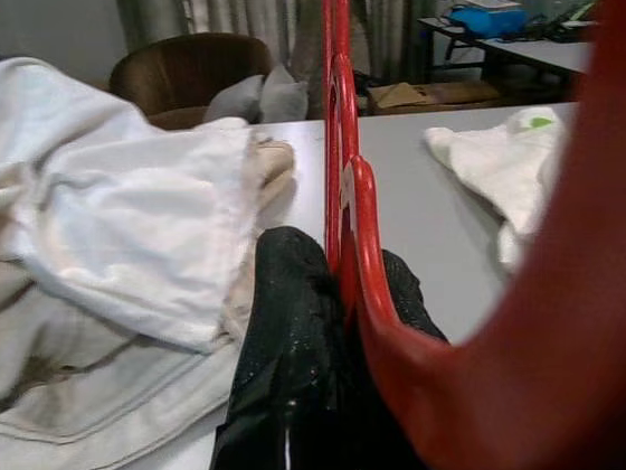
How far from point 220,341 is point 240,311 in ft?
0.080

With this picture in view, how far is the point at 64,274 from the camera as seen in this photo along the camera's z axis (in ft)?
0.674

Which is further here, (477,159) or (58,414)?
(477,159)

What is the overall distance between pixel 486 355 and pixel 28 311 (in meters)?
0.214

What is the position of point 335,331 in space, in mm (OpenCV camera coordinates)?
(3, 15, 70)

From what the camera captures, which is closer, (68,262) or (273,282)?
(273,282)

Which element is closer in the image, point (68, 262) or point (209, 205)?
point (68, 262)

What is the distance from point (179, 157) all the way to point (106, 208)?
59 mm

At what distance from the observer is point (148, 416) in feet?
0.756

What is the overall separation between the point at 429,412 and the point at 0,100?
0.930ft

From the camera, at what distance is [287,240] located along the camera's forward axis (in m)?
0.088

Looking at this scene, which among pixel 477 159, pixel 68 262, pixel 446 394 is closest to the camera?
pixel 446 394

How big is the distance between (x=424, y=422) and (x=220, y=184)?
23.5cm

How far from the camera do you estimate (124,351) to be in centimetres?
24.2

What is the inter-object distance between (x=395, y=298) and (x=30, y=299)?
0.199m

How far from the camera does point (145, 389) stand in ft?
0.769

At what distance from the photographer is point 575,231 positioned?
5.4 centimetres

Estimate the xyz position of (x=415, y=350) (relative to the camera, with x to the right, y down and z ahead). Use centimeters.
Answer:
(1.5, 1.7, 6.5)

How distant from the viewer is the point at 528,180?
44.5 centimetres

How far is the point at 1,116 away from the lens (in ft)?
0.789

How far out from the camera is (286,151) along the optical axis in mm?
518

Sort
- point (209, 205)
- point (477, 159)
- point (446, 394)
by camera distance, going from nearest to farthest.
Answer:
point (446, 394) < point (209, 205) < point (477, 159)

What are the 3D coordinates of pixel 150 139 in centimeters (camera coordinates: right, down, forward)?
(-10.2, -5.9, 28.0)
